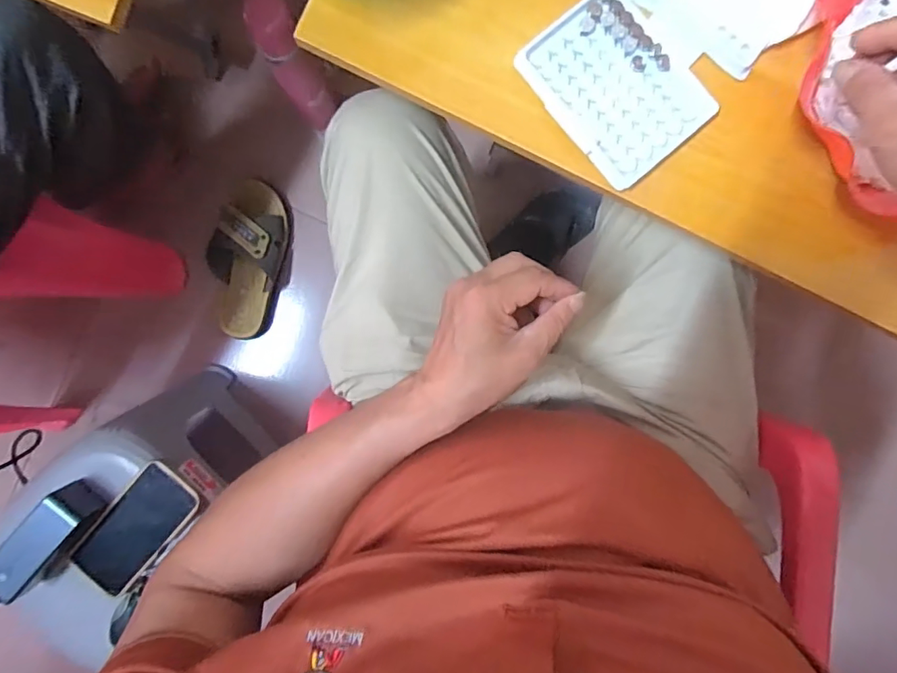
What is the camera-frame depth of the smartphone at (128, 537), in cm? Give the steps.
Opposite edges: (181, 479), (91, 580)
True size across the view ≈ 16.1 cm
Apparent size = √((181 - 91)² + (580 - 479)²) = 135 px
Focal length ≈ 520 px
Distance = focal length · true size / apparent size = 520 · 16.1 / 135 = 62.0 cm
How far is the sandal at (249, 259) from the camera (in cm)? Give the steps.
Opposite edges: (253, 179), (243, 340)
True size across the view ≈ 26.9 cm
Apparent size = √((253 - 243)² + (340 - 179)²) = 161 px
Distance = focal length · true size / apparent size = 520 · 26.9 / 161 = 86.9 cm
